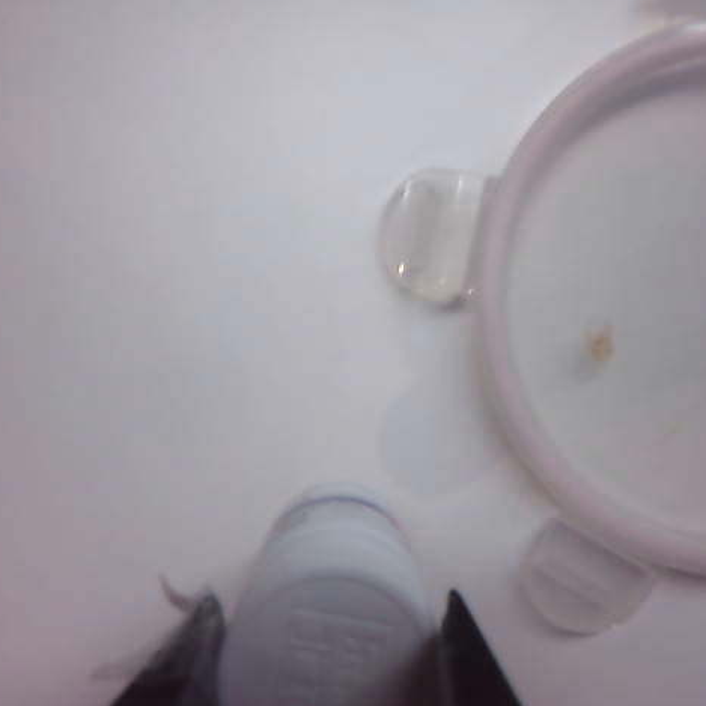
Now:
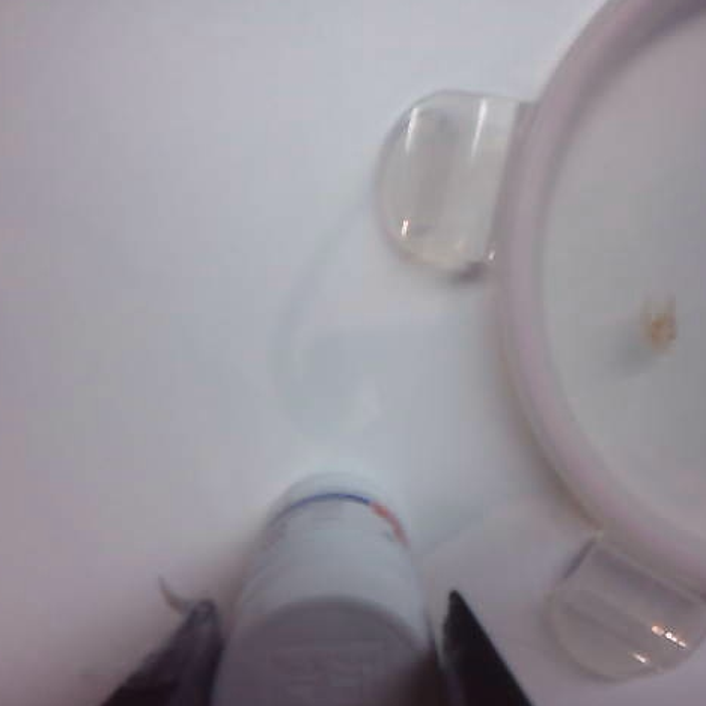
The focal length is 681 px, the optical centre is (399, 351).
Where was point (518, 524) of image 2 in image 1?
[494, 504]
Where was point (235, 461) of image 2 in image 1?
[269, 454]
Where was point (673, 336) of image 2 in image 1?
[613, 353]
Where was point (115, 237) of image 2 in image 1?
[179, 279]
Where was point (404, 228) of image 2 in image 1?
[400, 269]
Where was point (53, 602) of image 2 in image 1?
[123, 569]
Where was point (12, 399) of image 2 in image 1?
[97, 405]
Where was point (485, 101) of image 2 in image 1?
[462, 176]
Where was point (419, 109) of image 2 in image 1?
[411, 181]
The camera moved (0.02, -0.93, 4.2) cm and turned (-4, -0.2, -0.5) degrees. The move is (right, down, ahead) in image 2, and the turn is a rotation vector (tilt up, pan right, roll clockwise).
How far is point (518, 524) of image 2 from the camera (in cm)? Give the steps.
Match in image 1: (494, 504)
Lens distortion: small
Corrected for the turn = (494, 504) rotated by (4, 0.2, 0.5) degrees = (494, 456)
Shift in y = 456 - 524 = -68 px
Pixels from centre = 456 - 351 = 105 px
Depth = (focal length * move down - pixels from centre * move ahead) / shift = (681 * (-0.93) - 105 * 4.2) / (-68) = (-633.33 - 441) / (-68) = -1074.33 / (-68) = 15.8 cm
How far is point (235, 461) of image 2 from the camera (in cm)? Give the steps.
Match in image 1: (269, 454)
Lens distortion: small
Corrected for the turn = (269, 454) rotated by (4, 0.2, 0.5) degrees = (272, 405)
Shift in y = 405 - 461 = -56 px
Pixels from centre = 405 - 351 = 54 px
Depth = (focal length * move down - pixels from centre * move ahead) / shift = (681 * (-0.93) - 54 * 4.2) / (-56) = (-633.33 - 226.8) / (-56) = -860.13 / (-56) = 15.4 cm
